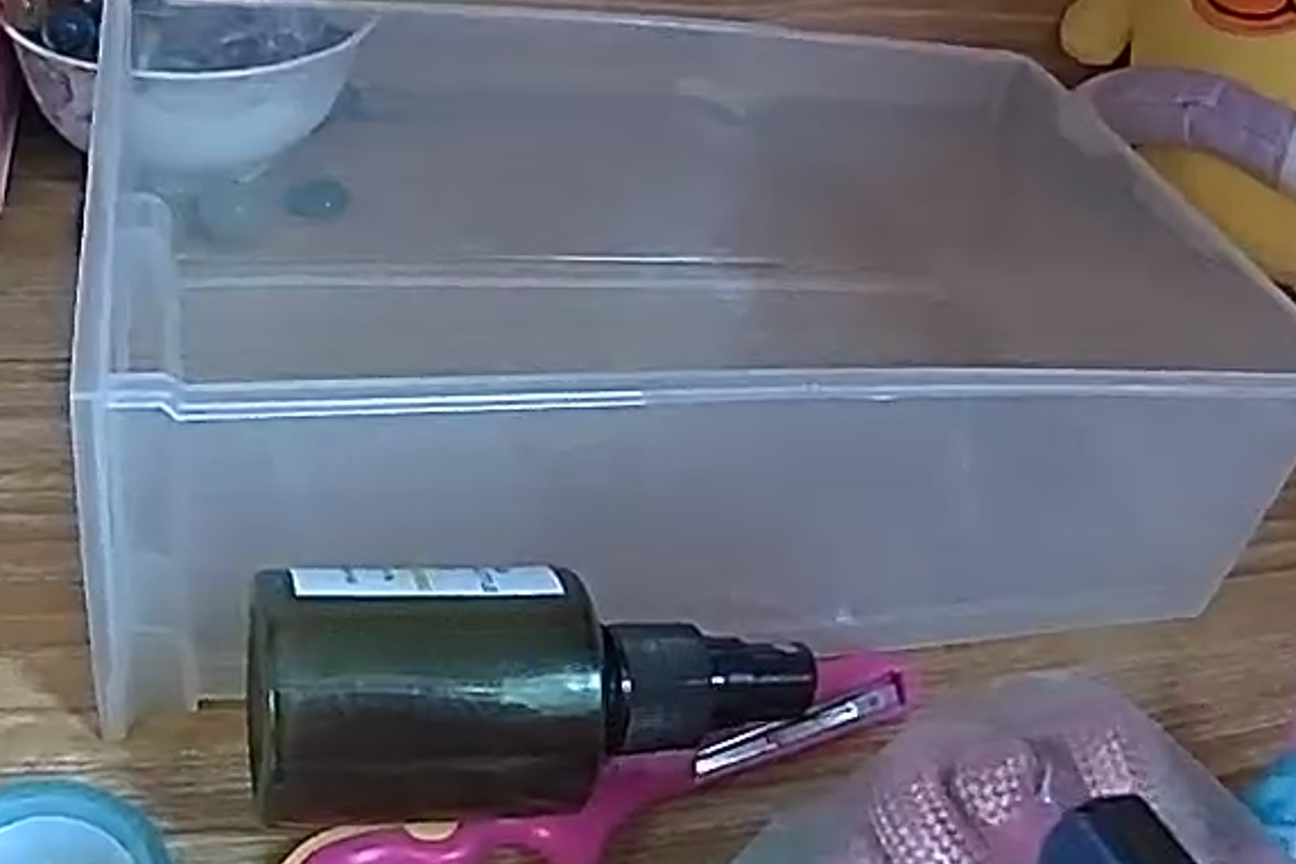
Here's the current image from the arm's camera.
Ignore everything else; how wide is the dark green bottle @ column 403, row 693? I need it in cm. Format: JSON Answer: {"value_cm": 3.8}
